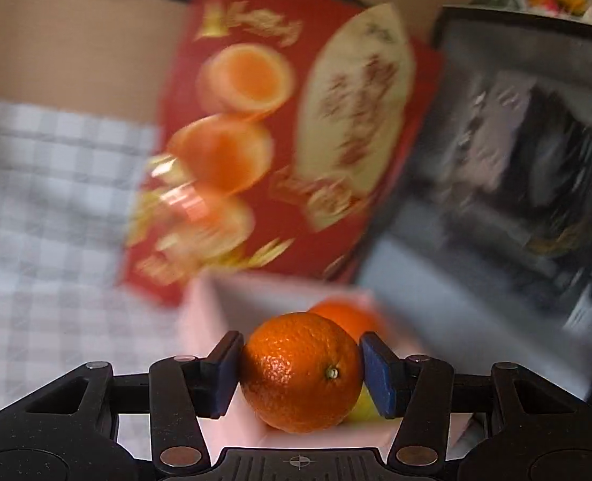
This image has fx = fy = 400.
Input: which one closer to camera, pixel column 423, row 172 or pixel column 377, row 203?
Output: pixel column 377, row 203
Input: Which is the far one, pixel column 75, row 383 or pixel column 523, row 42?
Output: pixel column 523, row 42
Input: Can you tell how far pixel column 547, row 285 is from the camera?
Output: 0.415 m
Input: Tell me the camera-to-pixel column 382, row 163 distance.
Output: 0.413 m
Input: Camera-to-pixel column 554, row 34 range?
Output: 0.307 m
